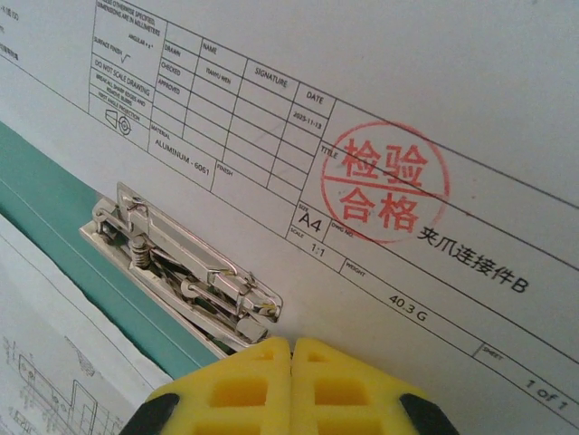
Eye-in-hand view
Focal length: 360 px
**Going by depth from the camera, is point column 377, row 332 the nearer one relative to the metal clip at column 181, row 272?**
Yes

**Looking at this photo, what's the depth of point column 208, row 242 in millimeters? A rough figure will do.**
98 mm

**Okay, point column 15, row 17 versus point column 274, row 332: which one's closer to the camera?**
Point column 274, row 332

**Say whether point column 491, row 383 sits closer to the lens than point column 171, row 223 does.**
Yes

